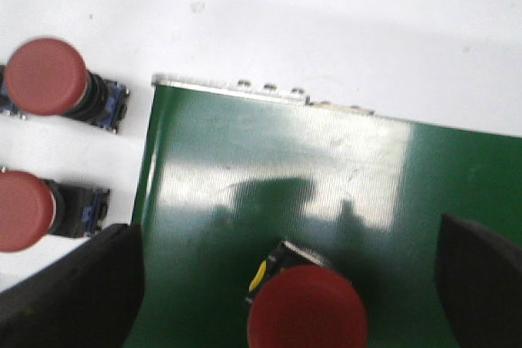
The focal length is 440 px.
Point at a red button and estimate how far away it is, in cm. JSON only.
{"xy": [307, 324], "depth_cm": 14.4}
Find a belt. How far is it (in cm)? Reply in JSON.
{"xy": [361, 187], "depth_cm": 21.9}
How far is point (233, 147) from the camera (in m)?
0.22
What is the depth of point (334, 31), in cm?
29.7
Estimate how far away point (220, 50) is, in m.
0.29
